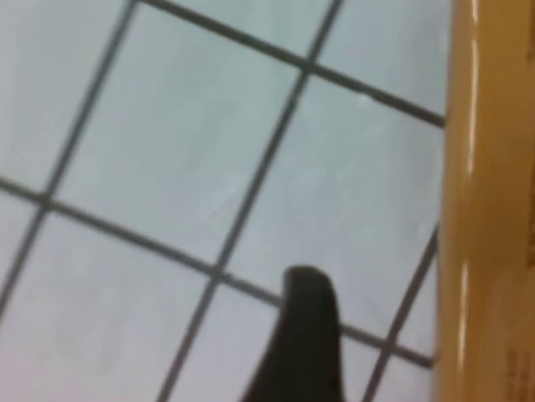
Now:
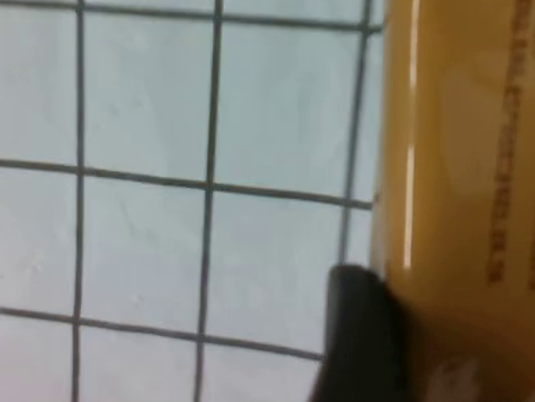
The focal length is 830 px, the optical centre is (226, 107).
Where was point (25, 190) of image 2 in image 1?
out of view
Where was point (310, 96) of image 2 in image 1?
[217, 127]
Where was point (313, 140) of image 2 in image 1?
[202, 181]
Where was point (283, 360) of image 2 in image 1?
out of view
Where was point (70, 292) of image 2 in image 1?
out of view
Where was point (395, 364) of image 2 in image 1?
on the gripper
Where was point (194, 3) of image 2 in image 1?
out of view
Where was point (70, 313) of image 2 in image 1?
out of view
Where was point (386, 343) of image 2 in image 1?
on the gripper
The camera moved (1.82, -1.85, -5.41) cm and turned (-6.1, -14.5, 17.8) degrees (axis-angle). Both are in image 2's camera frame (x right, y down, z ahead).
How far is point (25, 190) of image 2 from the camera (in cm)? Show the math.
Same point in image 1: out of view, so can't triangulate
Estimated depth ≈ 26.1 cm
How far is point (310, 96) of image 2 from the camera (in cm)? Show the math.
Same point in image 1: (217, 127)
Lens distortion: small
With the camera's turn undone = (217, 127) rotated by (6.1, 14.5, -17.8) degrees = (421, 7)
Shift in x = 421 − 310 = 111 px
Pixels from centre = 421 − 226 = 195 px
Depth = (focal length × move right − pixels from centre × move ahead) ÷ shift = (830 × 1.82 − 195 × (-5.41)) ÷ 111 = (1510.6 − (-1054.95)) ÷ 111 = 2565.55 ÷ 111 = 23.1 cm
